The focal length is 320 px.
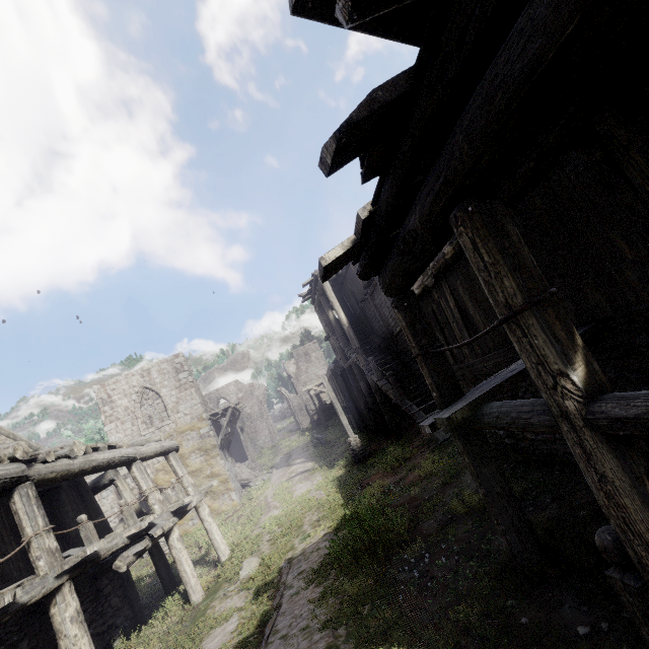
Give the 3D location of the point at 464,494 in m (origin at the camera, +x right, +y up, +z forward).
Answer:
(3.09, -3.74, 7.14)

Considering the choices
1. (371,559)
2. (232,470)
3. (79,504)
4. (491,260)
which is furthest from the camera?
(232,470)

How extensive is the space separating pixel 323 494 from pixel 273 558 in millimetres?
4667

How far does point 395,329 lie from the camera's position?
1725cm

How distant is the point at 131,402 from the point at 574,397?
25.4 metres

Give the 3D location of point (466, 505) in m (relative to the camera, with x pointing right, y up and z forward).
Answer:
(2.97, -3.77, 6.76)

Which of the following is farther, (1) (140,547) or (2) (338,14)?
(1) (140,547)

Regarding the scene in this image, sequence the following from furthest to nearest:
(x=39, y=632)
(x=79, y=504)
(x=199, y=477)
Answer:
(x=199, y=477)
(x=79, y=504)
(x=39, y=632)

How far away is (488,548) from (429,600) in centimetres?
126

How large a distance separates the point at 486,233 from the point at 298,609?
281 inches

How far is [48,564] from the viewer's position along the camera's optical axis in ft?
20.4

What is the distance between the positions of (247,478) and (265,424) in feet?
67.4

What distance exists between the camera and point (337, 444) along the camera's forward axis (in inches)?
1000

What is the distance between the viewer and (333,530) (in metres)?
9.02

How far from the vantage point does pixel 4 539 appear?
8.03 meters

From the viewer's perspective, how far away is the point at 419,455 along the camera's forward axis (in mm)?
12508

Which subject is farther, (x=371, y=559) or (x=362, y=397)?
(x=362, y=397)

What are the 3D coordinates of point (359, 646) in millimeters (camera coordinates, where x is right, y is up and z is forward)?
(469, -4318, 4352)

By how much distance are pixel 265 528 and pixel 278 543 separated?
2.66 m

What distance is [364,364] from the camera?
58.8 feet

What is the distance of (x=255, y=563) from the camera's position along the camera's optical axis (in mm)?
9148

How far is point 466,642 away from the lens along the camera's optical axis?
12.4ft

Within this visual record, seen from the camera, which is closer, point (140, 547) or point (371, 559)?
point (371, 559)
